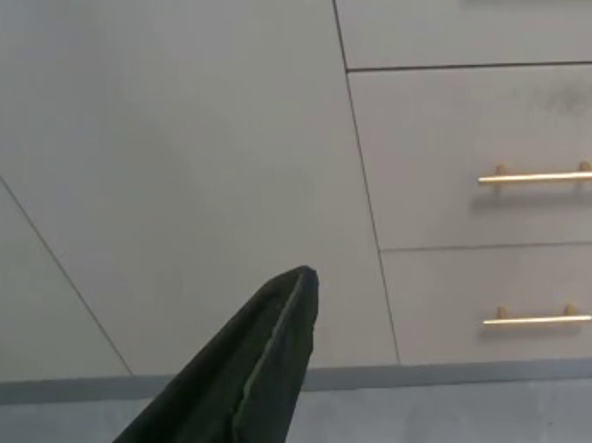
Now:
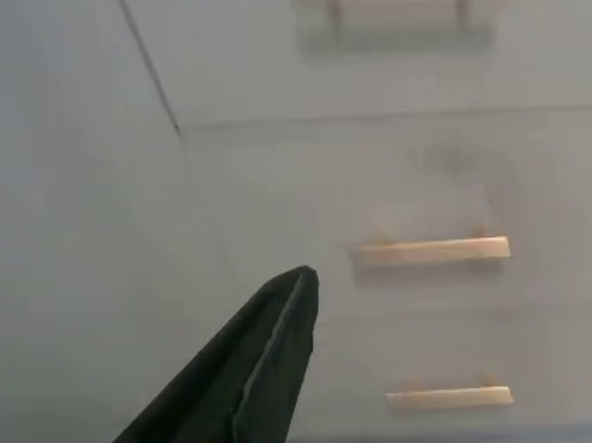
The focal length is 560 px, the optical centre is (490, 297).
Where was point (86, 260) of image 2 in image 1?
[249, 184]
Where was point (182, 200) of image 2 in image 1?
[343, 130]
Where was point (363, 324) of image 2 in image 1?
[470, 252]
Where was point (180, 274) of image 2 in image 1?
[325, 199]
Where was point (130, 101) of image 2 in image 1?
[322, 40]
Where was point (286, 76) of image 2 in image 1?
[452, 22]
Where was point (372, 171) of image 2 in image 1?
[504, 108]
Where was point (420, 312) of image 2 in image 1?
[520, 242]
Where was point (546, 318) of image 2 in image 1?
out of view
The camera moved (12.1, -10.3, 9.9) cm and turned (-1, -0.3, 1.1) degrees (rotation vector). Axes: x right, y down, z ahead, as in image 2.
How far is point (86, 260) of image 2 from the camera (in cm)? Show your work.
Same point in image 1: (249, 184)
Lens distortion: small
Corrected for the turn = (249, 184) rotated by (1, 0.3, -1.1) degrees = (249, 179)
Parallax in x = 249 − 86 = 163 px
Pixels from centre = 249 − 490 = -241 px
Depth = (focal length × move right − pixels from centre × move ahead) ÷ parallax = (560 × 12.1 − (-241) × 9.9) ÷ 163 = (6776 − (-2385.9)) ÷ 163 = 9161.9 ÷ 163 = 56.2 cm
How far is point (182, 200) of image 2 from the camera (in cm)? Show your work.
Same point in image 1: (343, 130)
Lens distortion: small
Corrected for the turn = (343, 130) rotated by (1, 0.3, -1.1) degrees = (342, 122)
Parallax in x = 342 − 182 = 160 px
Pixels from centre = 342 − 490 = -148 px
Depth = (focal length × move right − pixels from centre × move ahead) ÷ parallax = (560 × 12.1 − (-148) × 9.9) ÷ 160 = (6776 − (-1465.2)) ÷ 160 = 8241.2 ÷ 160 = 51.5 cm
